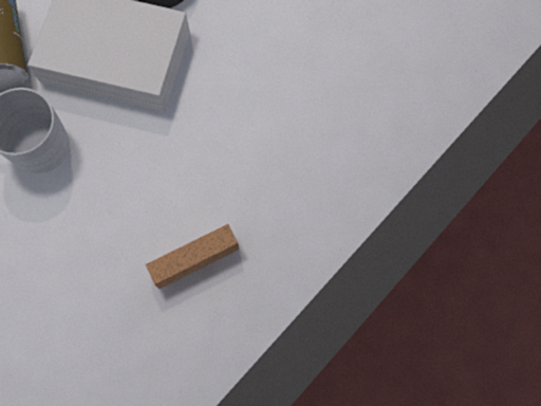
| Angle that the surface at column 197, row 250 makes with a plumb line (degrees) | 90 |
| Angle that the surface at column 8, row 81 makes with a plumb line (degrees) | 0 |
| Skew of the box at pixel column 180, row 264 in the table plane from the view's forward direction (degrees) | 62 |
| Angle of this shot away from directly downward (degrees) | 16 |
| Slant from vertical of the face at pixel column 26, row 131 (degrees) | 90 |
